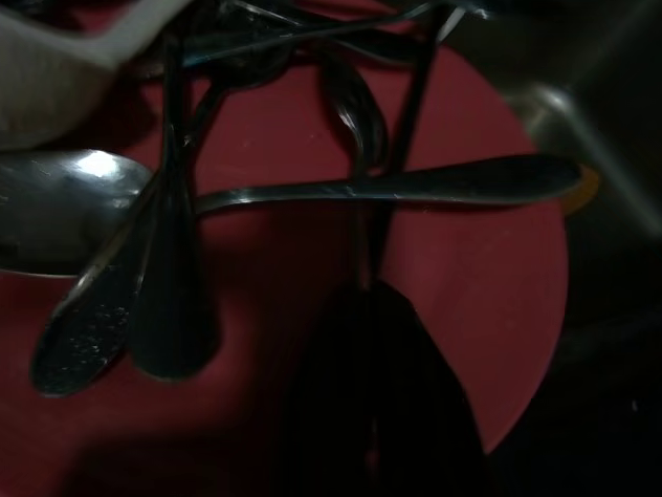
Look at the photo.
**Question:** If I'm looking through this camera, how far away is the point at (395, 139)?
**Answer:** About 147 mm

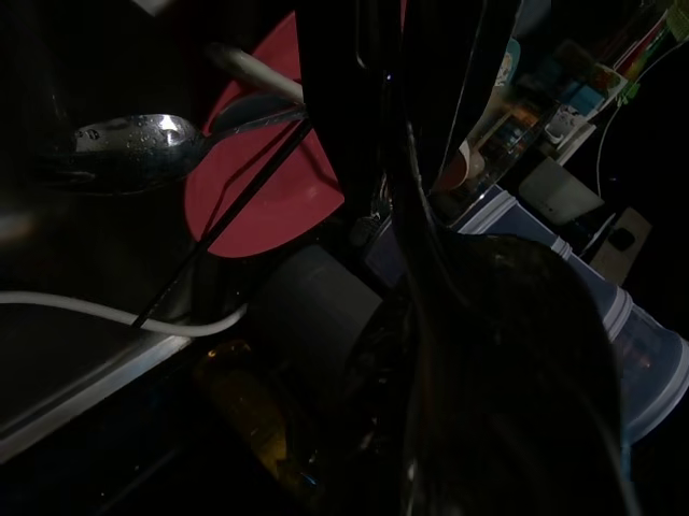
**Question:** If I'm looking through this camera, how far away is the point at (278, 423)?
**Answer:** About 486 mm

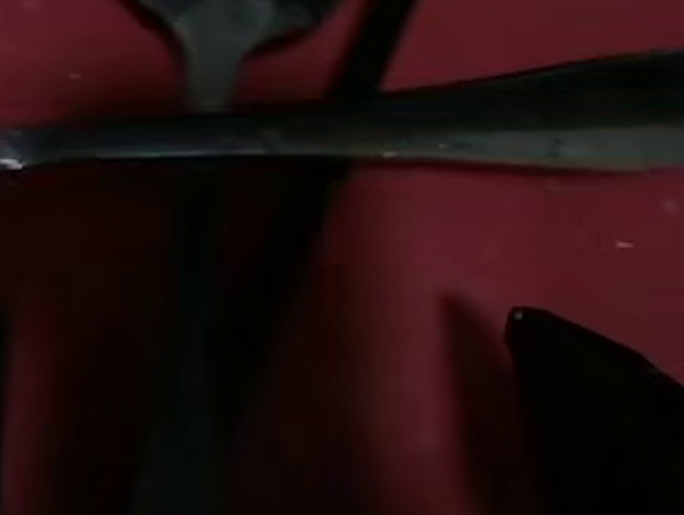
**Question:** If I'm looking through this camera, how far away is the point at (631, 187)?
**Answer:** About 148 mm

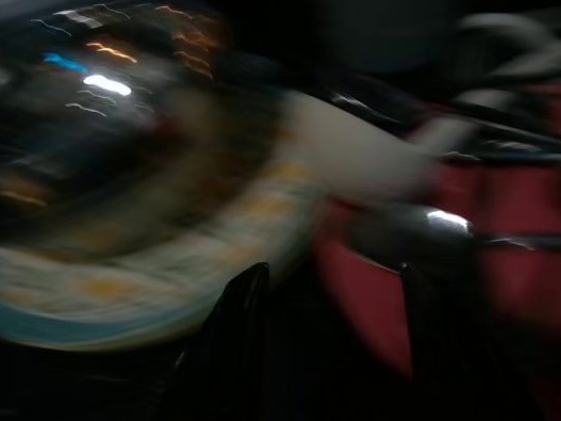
**Question:** If I'm looking through this camera, how far away is the point at (211, 288)?
**Answer:** About 199 mm

